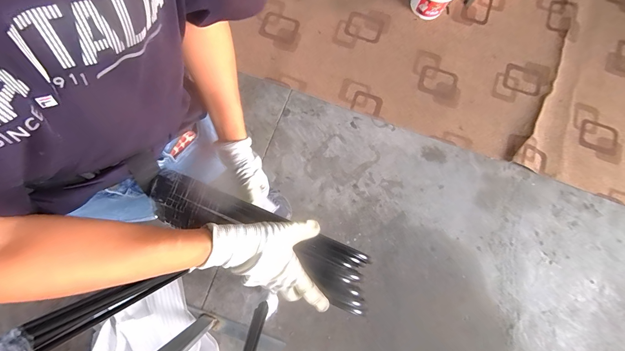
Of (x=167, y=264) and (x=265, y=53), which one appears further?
(x=265, y=53)

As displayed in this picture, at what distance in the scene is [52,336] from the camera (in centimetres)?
43.5

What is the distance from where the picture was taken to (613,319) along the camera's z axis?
119.7cm

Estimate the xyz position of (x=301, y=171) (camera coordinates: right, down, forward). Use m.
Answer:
(-0.048, -0.017, 1.286)

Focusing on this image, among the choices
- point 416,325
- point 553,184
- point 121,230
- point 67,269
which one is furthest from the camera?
point 553,184

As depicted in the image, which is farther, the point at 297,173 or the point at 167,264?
the point at 297,173

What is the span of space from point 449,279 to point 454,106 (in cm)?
76.3

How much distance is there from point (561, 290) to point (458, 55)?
1120 millimetres

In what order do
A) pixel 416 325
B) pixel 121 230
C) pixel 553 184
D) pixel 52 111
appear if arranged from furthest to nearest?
1. pixel 553 184
2. pixel 416 325
3. pixel 121 230
4. pixel 52 111

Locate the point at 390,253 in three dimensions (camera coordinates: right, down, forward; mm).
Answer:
(326, 328, 1226)

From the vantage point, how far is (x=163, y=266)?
0.280m

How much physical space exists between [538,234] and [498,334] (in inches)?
17.75

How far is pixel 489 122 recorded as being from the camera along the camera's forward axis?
133.9 cm

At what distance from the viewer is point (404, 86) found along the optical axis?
138.7 centimetres

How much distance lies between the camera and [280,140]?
4.278ft

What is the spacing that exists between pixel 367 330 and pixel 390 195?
555mm

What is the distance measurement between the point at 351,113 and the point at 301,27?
1.615 feet

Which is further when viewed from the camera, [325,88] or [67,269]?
[325,88]

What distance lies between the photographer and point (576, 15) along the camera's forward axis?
4.531ft

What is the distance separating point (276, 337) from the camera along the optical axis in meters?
1.158

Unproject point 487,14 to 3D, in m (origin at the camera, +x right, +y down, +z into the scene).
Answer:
(0.850, -0.784, 1.456)

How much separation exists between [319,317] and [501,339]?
0.725 meters

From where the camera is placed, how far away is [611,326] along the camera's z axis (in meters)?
1.192
